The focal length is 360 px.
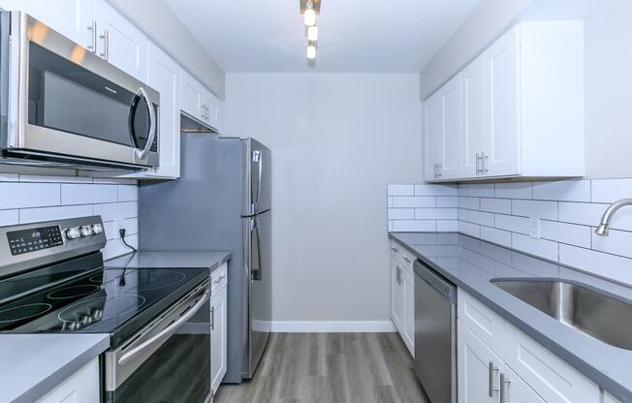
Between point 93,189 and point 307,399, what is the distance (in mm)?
1783

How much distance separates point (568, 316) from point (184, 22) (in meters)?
2.66

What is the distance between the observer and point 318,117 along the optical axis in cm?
333

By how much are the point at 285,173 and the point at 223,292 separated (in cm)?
135

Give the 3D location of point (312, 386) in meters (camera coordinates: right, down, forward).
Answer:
(-0.02, 1.24, 2.41)

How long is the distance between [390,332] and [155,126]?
105 inches

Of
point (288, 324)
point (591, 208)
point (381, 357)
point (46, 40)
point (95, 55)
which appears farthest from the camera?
point (288, 324)

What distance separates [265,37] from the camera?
2.57 meters

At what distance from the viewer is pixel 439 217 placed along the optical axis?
3328 millimetres

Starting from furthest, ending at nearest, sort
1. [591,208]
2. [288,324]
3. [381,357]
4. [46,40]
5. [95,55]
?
[288,324]
[381,357]
[591,208]
[95,55]
[46,40]

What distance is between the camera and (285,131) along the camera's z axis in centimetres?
332

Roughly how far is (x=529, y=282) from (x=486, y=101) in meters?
1.04

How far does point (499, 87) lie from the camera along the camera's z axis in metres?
1.90

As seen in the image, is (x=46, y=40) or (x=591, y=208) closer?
(x=46, y=40)

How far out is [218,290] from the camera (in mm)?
2178

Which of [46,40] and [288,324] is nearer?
[46,40]

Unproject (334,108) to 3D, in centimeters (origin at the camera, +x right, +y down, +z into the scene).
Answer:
(17, -86, 333)

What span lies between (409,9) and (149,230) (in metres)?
2.16

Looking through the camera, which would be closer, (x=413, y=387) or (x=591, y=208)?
(x=591, y=208)

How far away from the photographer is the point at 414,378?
2.50 m

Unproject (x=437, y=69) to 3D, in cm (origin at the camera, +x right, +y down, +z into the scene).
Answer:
(96, -104, 283)

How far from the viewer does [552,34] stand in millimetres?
1720

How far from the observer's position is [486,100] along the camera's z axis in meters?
2.05
